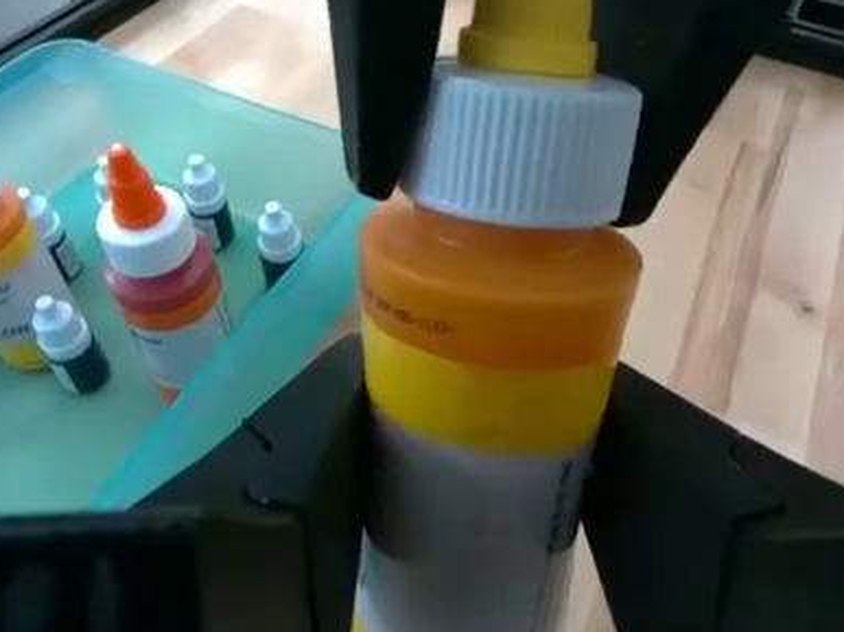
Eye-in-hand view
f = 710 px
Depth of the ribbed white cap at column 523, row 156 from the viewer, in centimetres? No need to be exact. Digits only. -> 7
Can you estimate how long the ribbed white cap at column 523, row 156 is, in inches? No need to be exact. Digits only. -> 1
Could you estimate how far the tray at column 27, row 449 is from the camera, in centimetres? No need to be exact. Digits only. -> 27
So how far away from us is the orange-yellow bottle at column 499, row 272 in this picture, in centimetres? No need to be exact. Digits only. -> 7
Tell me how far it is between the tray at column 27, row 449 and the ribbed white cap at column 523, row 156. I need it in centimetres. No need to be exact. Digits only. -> 26
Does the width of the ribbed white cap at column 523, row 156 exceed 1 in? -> no
